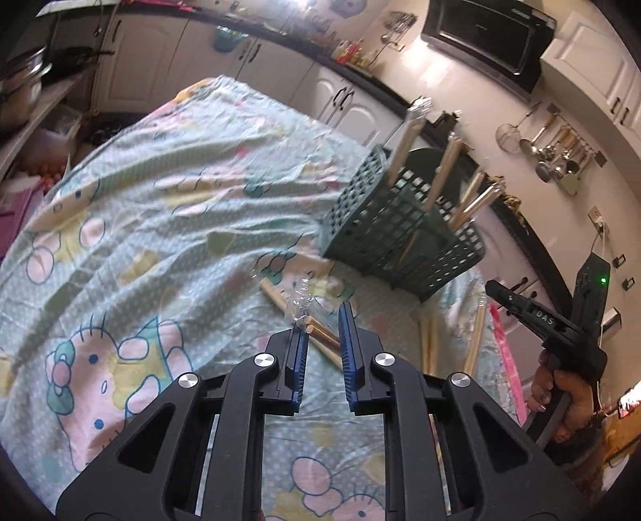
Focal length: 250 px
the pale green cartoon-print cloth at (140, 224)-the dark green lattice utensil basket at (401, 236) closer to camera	the pale green cartoon-print cloth
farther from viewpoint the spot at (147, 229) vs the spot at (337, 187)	the spot at (337, 187)
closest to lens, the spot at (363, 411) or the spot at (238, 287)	the spot at (363, 411)
